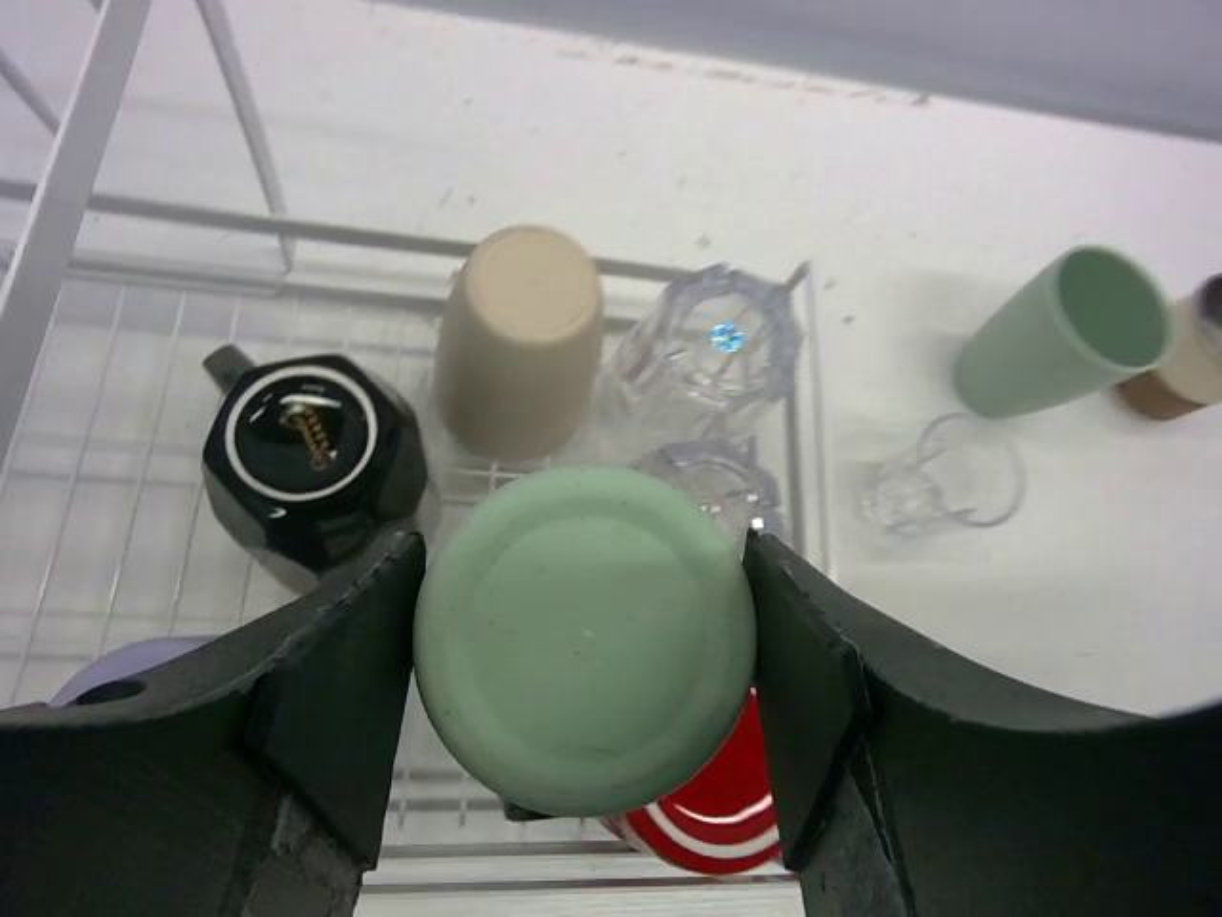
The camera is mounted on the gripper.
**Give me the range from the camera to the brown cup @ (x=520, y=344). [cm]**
27.2 centimetres

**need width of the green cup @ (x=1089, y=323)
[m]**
0.072 metres

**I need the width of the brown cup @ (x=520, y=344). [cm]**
6.3 centimetres

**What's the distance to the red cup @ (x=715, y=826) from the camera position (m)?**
0.254 metres

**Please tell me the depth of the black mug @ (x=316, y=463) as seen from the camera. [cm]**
23.5 centimetres

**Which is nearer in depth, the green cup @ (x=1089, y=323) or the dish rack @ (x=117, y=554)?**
The dish rack

